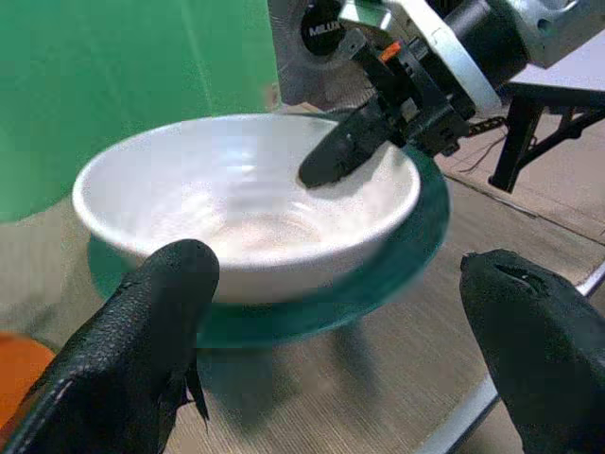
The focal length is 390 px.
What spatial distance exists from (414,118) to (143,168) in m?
0.159

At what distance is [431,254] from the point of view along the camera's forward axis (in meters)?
0.188

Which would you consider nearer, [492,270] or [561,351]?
[561,351]

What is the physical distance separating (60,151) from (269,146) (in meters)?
0.181

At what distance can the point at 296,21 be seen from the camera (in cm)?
66.2

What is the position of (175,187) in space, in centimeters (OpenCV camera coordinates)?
(-8.4, -2.5, 24.7)

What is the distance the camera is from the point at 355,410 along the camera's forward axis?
184 millimetres

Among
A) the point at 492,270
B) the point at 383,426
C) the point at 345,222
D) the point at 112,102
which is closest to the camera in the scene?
the point at 492,270

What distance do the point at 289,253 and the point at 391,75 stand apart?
0.110 meters

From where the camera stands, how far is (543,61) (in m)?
0.171

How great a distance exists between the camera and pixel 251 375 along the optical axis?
0.660ft

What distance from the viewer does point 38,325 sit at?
0.244 m

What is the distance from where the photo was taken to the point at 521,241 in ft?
0.812

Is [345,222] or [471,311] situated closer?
[471,311]

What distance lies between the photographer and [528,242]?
246 millimetres

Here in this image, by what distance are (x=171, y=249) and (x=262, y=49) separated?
13.43 inches

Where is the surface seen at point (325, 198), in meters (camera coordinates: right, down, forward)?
(0.013, -0.019, 0.251)

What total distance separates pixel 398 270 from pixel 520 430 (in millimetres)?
109

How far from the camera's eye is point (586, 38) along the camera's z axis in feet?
0.527

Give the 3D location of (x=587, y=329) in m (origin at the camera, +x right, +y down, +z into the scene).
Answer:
(0.046, 0.017, 0.062)

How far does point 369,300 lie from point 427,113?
92 mm

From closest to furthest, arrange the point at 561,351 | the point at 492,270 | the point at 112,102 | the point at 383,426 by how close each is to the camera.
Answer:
the point at 561,351, the point at 492,270, the point at 383,426, the point at 112,102

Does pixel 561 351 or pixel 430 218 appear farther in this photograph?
pixel 430 218
